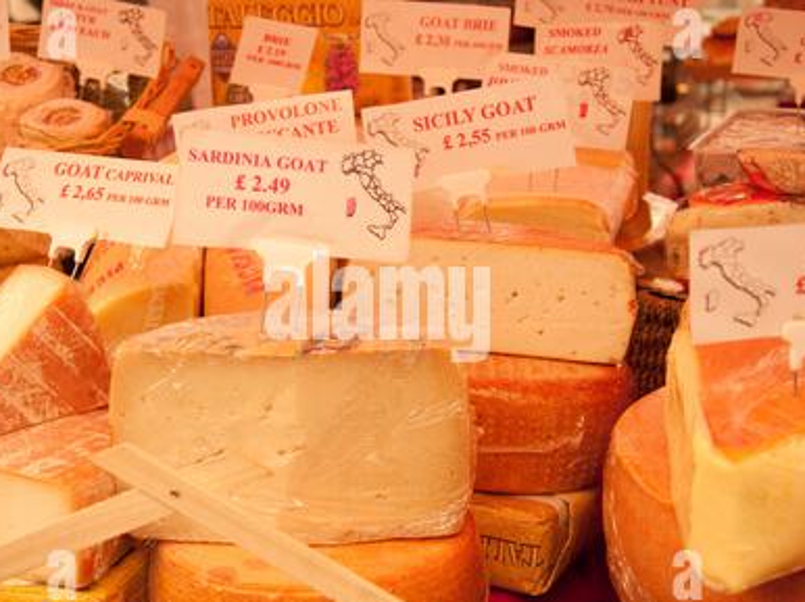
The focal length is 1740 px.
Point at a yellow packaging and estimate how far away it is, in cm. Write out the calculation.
Pixel: (534, 536)
Endpoints: (484, 553), (597, 515)
Apparent size = √((597 - 484)² + (553 - 515)²) = 119 px
Real size ≈ 7.2 cm
Depth = focal length × real size / apparent size = 1740 × 7.2 / 119 = 105.3 cm
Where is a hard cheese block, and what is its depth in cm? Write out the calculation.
Pixel: (303, 425)
Endpoints: (115, 380), (470, 467)
Apparent size = √((470 - 115)² + (467 - 380)²) = 366 px
Real size ≈ 19.4 cm
Depth = focal length × real size / apparent size = 1740 × 19.4 / 366 = 92.2 cm
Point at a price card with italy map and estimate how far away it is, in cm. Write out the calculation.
Pixel: (295, 194)
Endpoints: (180, 184), (409, 205)
Apparent size = √((409 - 180)² + (205 - 184)²) = 230 px
Real size ≈ 12.7 cm
Depth = focal length × real size / apparent size = 1740 × 12.7 / 230 = 96.1 cm
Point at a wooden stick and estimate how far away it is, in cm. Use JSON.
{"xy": [257, 538], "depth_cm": 82.3}
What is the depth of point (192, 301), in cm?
116.1
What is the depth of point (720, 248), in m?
0.866
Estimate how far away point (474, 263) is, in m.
1.092
